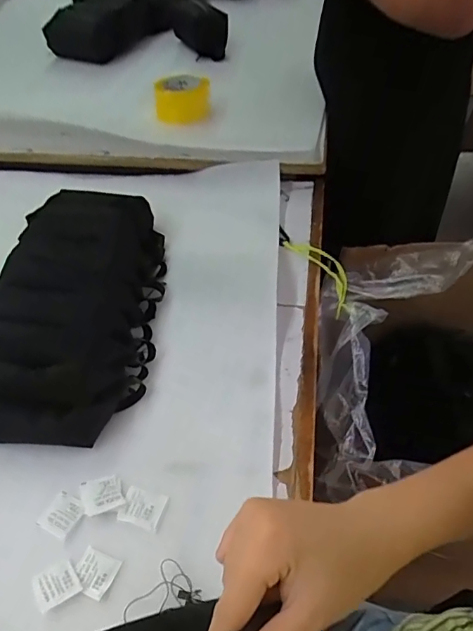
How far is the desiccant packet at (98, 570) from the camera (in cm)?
44.6
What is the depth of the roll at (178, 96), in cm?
96.8
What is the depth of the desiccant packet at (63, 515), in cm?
48.7
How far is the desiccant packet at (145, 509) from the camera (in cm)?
48.5
